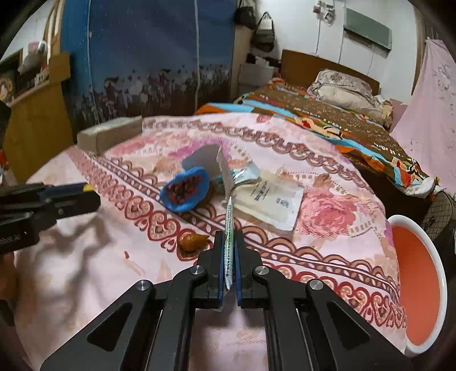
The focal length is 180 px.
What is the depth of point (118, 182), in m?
0.17
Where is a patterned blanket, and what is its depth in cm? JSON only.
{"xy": [358, 137], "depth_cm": 76.5}
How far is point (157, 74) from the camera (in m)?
0.77
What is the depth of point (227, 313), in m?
0.08
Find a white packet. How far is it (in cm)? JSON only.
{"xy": [273, 200], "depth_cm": 16.1}
